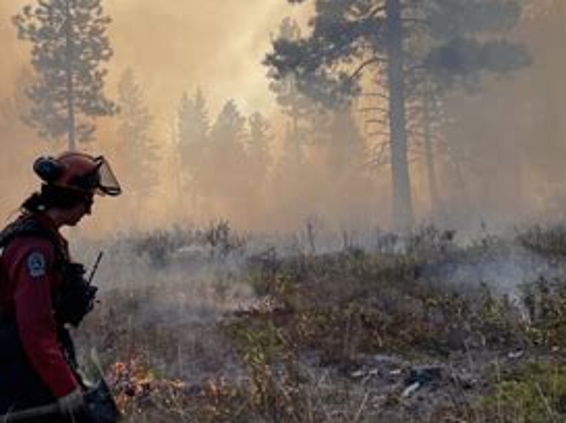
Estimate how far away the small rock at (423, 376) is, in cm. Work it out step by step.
Edge pixels: (404, 379), (442, 373)
True span ≈ 34.7 cm
Span in pixels = sqrt((442 - 404)^2 + (379 - 373)^2) = 38 px
Focal length ≈ 790 px
Distance = focal length * true span / span in pixels = 790 * 34.7 / 38 = 721.4 cm
